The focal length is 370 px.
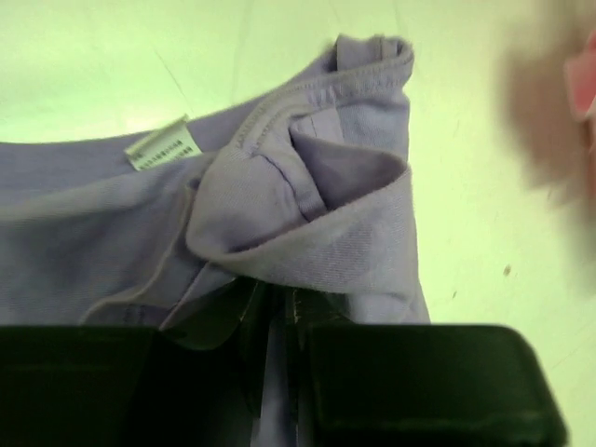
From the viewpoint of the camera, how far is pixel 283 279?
0.110 m

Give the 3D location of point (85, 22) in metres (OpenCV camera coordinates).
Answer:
(-0.072, -0.072, 0.127)

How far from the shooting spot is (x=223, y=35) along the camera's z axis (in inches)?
5.91

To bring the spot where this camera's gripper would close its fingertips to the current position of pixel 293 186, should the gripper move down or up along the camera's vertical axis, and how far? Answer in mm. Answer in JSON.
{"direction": "up", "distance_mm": 32}

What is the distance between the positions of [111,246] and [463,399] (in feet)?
0.415

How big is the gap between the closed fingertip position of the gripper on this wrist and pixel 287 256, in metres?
0.040

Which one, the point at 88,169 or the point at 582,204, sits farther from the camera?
the point at 582,204

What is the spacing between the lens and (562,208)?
0.915 feet

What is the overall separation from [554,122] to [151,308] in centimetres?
30.3

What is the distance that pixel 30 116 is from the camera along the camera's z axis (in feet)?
0.395

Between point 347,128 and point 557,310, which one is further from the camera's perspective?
point 557,310

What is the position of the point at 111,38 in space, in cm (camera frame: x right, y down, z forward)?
(-6.5, -6.8, 13.1)

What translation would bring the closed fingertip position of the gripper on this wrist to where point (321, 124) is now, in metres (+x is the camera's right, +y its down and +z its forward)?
(0.019, -0.061, 0.007)

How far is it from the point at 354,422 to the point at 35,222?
12.6 cm

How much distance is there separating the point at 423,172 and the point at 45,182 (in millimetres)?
180

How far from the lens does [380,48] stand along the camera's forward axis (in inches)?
6.68

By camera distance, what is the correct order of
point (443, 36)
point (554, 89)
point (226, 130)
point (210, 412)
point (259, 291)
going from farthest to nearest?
point (554, 89), point (443, 36), point (226, 130), point (259, 291), point (210, 412)

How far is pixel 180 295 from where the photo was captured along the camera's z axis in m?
0.125

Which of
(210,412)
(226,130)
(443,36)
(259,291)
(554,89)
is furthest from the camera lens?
(554,89)

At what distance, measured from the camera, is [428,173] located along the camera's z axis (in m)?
0.209

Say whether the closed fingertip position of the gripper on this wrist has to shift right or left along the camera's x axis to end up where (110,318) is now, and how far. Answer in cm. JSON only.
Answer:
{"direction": "left", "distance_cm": 5.8}

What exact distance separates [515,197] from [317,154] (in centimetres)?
17.7

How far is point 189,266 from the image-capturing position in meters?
0.126

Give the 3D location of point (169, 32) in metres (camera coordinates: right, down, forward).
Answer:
(-0.047, -0.075, 0.140)

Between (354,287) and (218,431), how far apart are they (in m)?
0.062

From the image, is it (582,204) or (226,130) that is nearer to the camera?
(226,130)

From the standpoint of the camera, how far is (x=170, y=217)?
133 millimetres
